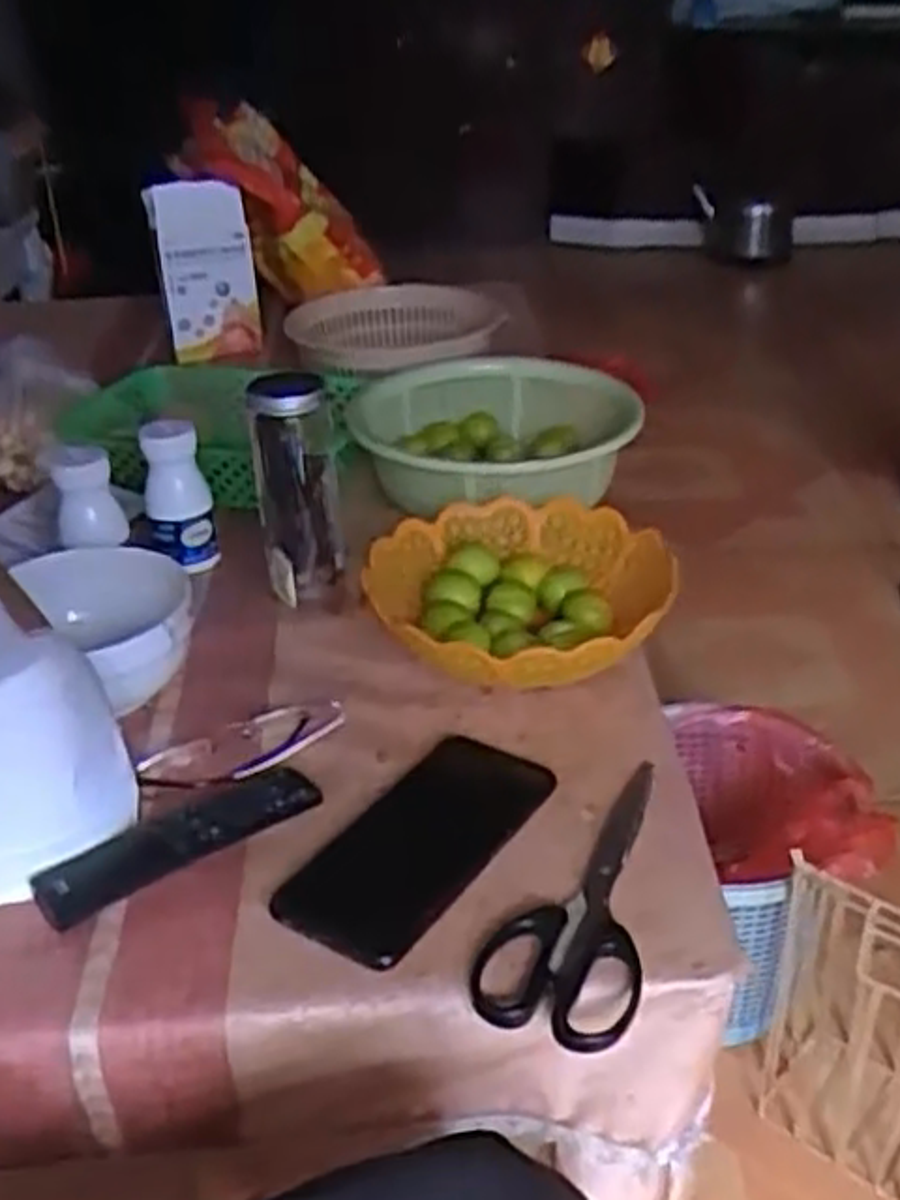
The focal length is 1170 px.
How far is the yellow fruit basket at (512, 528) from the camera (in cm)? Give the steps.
Edge pixels: (361, 590), (678, 590)
Real size across the line of sight ≈ 20.9 cm
Size in pixels = 678 - 361 = 317 px
Depth = focal length * real size / size in pixels = 1170 * 20.9 / 317 = 77.1 cm
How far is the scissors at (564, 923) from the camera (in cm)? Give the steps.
Edge pixels: (653, 774), (468, 985)
Real size across the line of sight ≈ 14.0 cm
Size in pixels = sqrt((653 - 468)^2 + (985 - 774)^2) = 281 px
Depth = focal length * real size / size in pixels = 1170 * 14.0 / 281 = 58.3 cm
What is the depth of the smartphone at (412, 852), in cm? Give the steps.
Edge pixels: (317, 943), (509, 752)
Real size across the line of sight ≈ 14.1 cm
Size in pixels = sqrt((509 - 317)^2 + (943 - 752)^2) = 271 px
Depth = focal length * real size / size in pixels = 1170 * 14.1 / 271 = 60.9 cm
